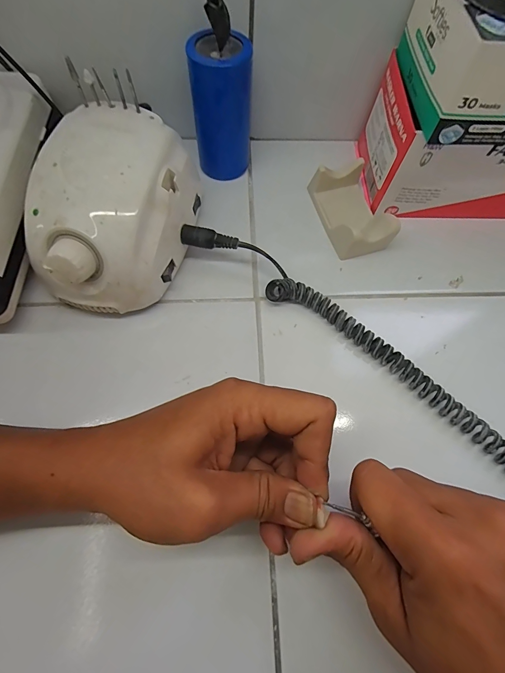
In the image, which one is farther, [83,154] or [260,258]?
[260,258]

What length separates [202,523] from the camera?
0.483 feet

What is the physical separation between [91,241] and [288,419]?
0.171 m

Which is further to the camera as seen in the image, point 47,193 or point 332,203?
point 332,203

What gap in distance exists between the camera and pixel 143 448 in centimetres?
16.3

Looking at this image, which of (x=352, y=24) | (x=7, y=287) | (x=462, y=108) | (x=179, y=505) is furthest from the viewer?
(x=352, y=24)

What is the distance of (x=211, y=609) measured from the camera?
198 millimetres

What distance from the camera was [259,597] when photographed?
20.2 cm

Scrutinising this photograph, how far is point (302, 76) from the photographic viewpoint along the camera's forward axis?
0.993 feet

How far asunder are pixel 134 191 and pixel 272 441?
18.9 cm

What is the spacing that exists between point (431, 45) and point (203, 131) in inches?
6.99

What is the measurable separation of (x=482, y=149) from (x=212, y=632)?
1.236ft

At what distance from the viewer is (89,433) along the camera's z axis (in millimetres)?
181

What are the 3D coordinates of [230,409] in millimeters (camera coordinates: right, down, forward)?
(-11, 37, 170)

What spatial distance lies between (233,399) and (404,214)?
259mm

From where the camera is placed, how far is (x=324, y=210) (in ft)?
1.028

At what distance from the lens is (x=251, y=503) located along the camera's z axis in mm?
167

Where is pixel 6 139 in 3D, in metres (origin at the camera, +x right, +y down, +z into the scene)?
(-0.181, -0.145, 0.244)

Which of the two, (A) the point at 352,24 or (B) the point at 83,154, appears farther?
(A) the point at 352,24

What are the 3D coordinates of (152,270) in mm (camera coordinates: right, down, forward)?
(-75, -49, 246)

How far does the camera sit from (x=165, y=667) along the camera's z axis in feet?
0.621

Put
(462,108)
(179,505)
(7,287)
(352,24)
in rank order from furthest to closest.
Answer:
1. (352,24)
2. (7,287)
3. (462,108)
4. (179,505)
